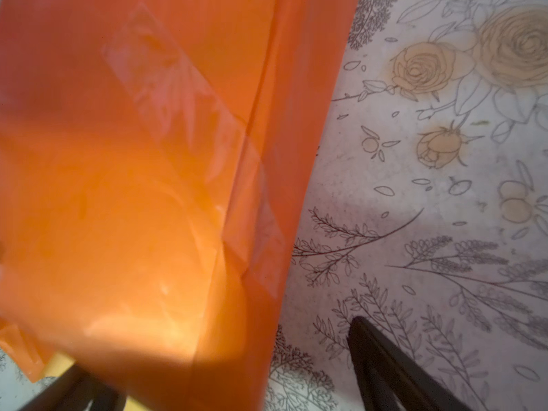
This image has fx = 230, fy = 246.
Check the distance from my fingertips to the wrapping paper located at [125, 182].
0.072 metres away.
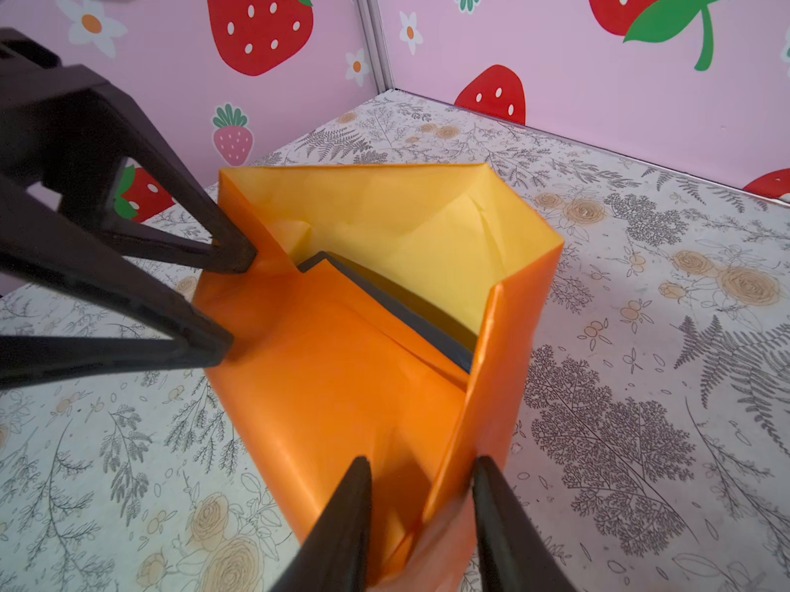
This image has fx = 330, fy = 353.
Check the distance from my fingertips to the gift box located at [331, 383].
0.046 metres away.
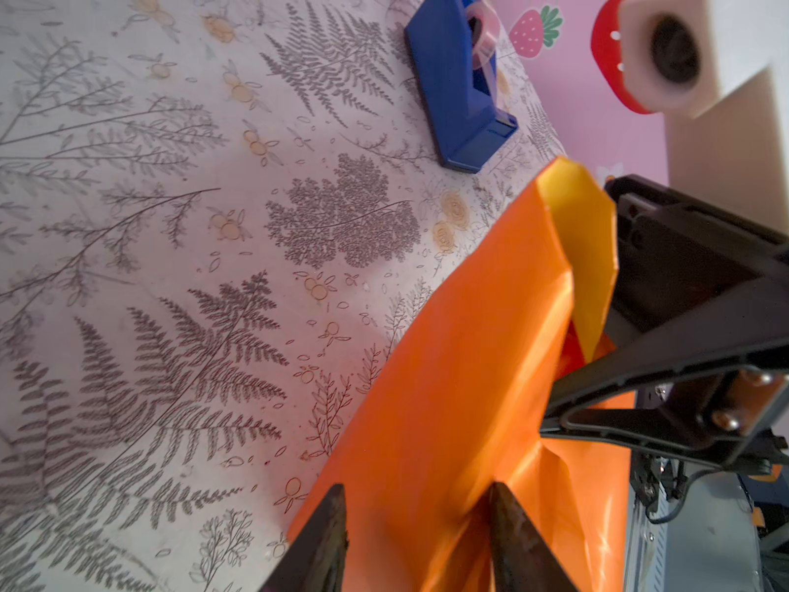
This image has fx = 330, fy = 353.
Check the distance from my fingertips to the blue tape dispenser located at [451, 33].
0.357 metres away.
